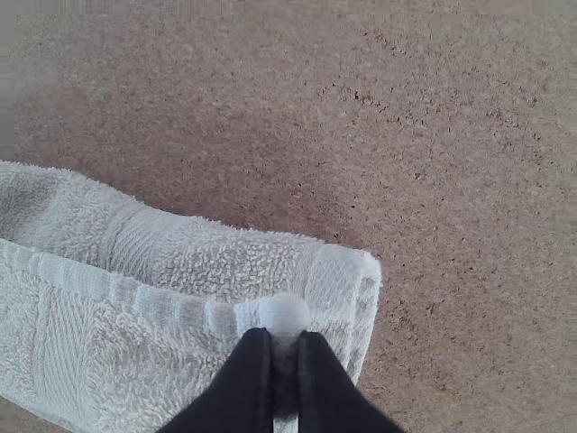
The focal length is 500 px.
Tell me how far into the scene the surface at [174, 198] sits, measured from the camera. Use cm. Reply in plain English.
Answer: About 18.4 centimeters from the camera.
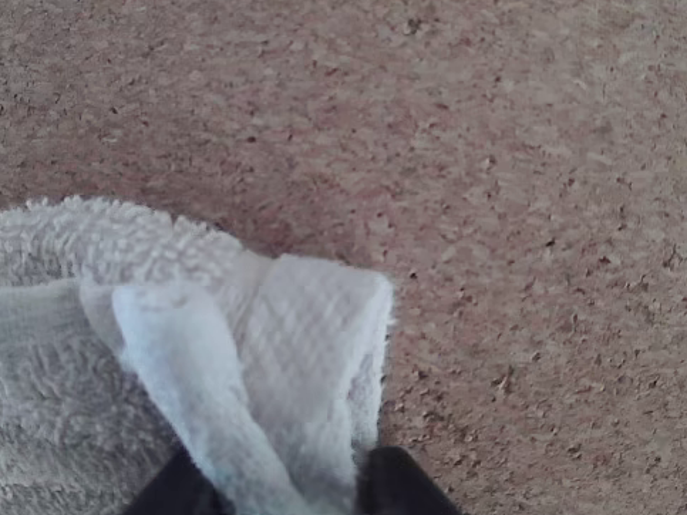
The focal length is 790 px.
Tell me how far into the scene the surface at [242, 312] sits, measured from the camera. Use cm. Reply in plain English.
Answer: About 9.6 centimeters from the camera.
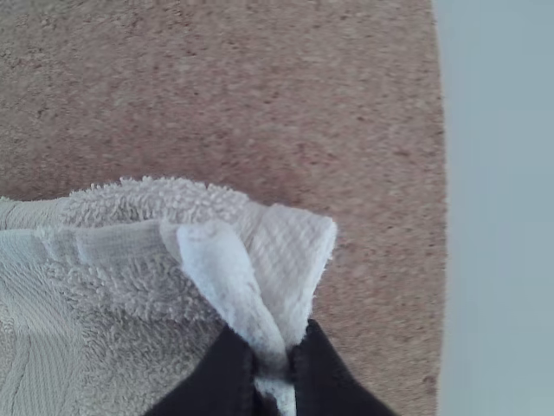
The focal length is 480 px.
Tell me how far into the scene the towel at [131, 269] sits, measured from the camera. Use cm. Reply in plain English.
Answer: About 10.4 centimeters from the camera.
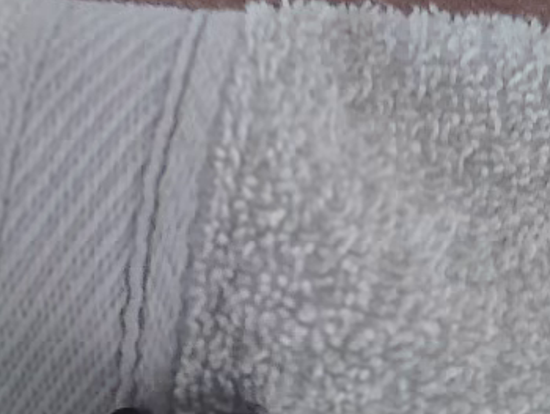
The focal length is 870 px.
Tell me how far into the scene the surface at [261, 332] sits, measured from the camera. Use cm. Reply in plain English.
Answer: About 11.8 centimeters from the camera.
